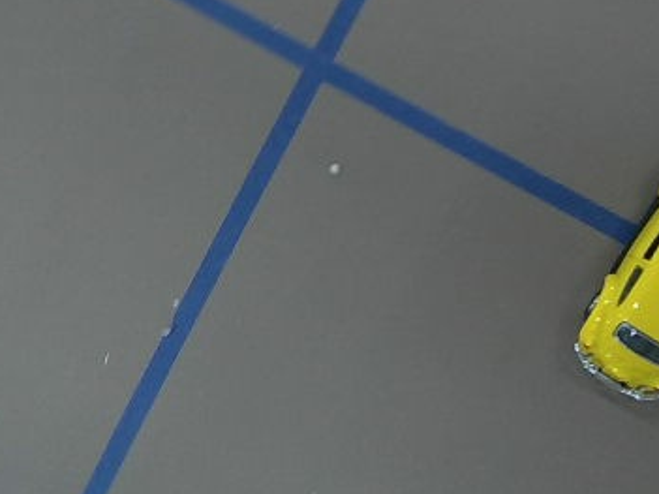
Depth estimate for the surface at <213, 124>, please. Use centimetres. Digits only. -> 39.6
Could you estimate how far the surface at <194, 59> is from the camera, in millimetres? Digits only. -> 394
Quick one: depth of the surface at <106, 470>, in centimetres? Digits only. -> 42.2
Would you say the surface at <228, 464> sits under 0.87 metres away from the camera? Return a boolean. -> True
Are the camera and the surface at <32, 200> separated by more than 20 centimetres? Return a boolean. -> True
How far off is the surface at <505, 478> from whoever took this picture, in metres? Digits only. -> 0.386
